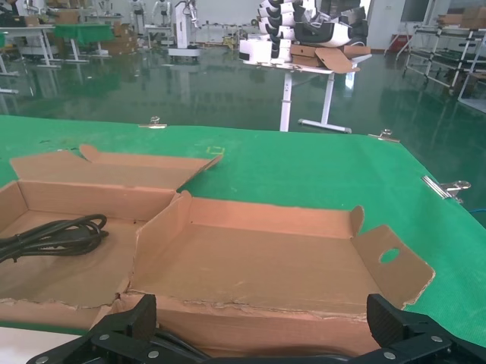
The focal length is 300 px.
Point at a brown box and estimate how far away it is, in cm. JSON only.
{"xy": [247, 278], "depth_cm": 31.5}
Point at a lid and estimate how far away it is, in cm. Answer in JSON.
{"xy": [58, 167], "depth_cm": 48.9}
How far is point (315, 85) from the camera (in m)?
3.707
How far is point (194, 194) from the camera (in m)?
0.488
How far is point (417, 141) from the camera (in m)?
2.324
